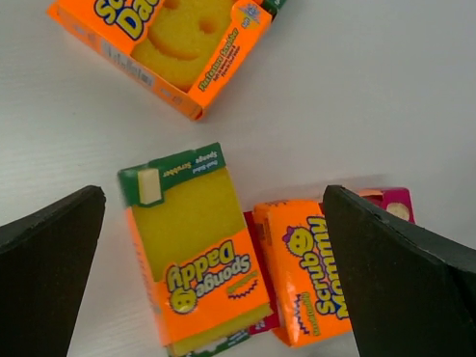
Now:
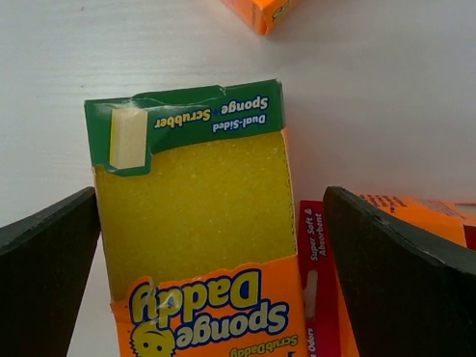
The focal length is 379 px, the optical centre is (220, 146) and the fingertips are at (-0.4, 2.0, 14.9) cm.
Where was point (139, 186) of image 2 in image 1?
[158, 211]
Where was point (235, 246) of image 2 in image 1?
[216, 231]
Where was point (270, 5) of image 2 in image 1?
[206, 105]
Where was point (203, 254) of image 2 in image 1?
[200, 240]
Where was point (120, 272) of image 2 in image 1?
[156, 264]
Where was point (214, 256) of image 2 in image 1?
[206, 239]
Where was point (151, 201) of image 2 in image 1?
[166, 218]
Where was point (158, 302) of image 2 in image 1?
[181, 275]
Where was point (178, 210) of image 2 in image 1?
[181, 219]
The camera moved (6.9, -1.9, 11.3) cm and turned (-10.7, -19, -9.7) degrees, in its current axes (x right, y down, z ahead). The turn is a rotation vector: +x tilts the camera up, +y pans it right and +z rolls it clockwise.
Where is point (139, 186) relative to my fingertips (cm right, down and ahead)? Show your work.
In image 1: (158, 211)
Lens distortion: small
Corrected for the turn = (158, 211) rotated by (10.7, 19, 9.7) degrees = (281, 139)
Parallax in x = 281 - 139 = 142 px
Pixels from centre = 281 - 220 = 61 px
Depth = (focal length · move right - pixels from centre · move ahead) / parallax = (379 · 6.9 - 61 · 11.3) / 142 = (2615.1 - 689.3) / 142 = 1925.8 / 142 = 13.6 cm
Right of the camera = (x - centre x) · depth / focal length = (139 - 220) · 13.6 / 379 = -2.9 cm
Down from the camera = (y - centre y) · depth / focal length = (186 - 146) · 13.6 / 379 = 1.4 cm
From the fingertips = (right, down, depth) - fingertips = (-2.9, 1.4, 13.6) - (-0.4, 2.0, 14.9) = (-2.5, -0.6, -1.3) cm
Between the fingers? maybe
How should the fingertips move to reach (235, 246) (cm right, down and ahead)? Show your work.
In image 1: (216, 231)
Lens distortion: small
Corrected for the turn = (216, 231) rotated by (10.7, 19, 9.7) degrees = (335, 170)
Parallax in x = 335 - 235 = 100 px
Pixels from centre = 335 - 220 = 115 px
Depth = (focal length · move right - pixels from centre · move ahead) / parallax = (379 · 6.9 - 115 · 11.3) / 100 = (2615.1 - 1299.5) / 100 = 1315.6 / 100 = 13.2 cm
Right of the camera = (x - centre x) · depth / focal length = (235 - 220) · 13.2 / 379 = 0.5 cm
Down from the camera = (y - centre y) · depth / focal length = (246 - 146) · 13.2 / 379 = 3.5 cm
From the fingertips = (right, down, depth) - fingertips = (0.5, 3.5, 13.2) - (-0.4, 2.0, 14.9) = (0.9, 1.5, -1.7) cm
Between the fingers? yes
